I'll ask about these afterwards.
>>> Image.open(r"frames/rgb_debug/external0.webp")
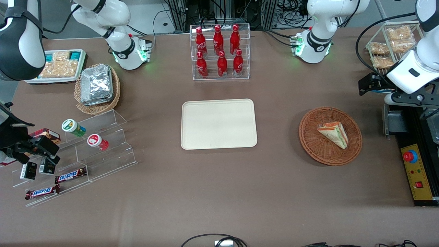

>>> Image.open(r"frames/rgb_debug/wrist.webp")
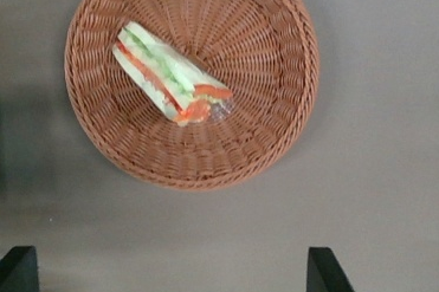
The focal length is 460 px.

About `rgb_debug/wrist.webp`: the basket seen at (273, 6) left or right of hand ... right
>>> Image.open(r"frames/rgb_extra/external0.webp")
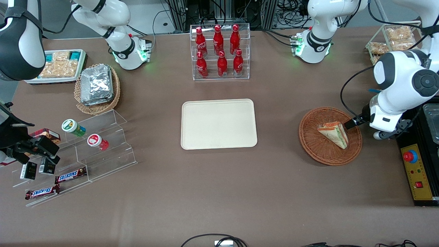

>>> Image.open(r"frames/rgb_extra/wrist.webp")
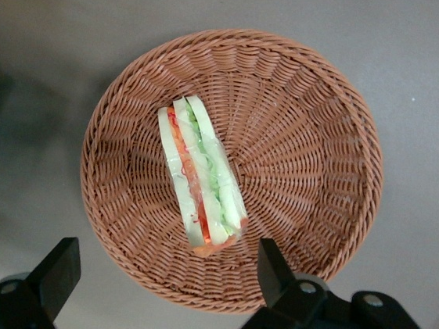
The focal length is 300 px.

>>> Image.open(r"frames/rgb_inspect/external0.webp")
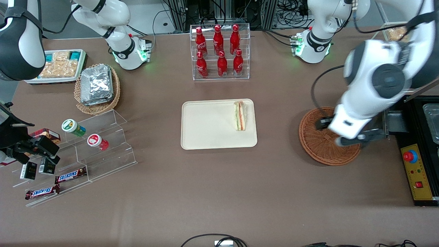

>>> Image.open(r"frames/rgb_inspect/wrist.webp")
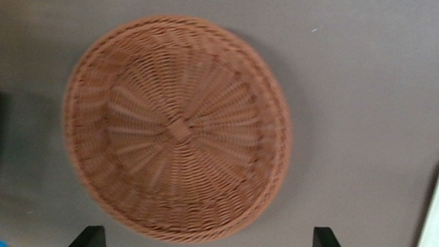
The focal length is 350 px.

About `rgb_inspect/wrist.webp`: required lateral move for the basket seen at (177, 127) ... left
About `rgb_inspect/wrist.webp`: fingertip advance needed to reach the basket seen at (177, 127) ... 308 millimeters
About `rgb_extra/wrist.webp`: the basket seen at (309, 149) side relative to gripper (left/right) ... right
